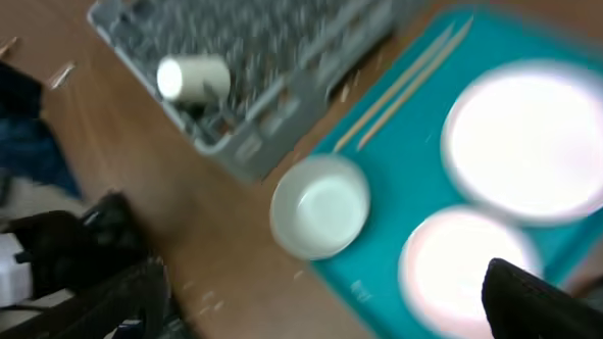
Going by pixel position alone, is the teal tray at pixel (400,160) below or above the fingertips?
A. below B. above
B. above
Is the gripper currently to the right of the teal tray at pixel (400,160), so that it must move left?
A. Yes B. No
B. No
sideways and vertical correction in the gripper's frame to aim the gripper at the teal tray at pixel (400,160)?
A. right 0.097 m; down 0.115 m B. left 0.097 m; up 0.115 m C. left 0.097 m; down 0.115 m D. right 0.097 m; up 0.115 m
A. right 0.097 m; down 0.115 m
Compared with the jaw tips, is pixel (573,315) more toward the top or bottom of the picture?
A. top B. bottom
B. bottom
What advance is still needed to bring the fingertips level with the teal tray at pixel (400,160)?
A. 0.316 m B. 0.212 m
A. 0.316 m
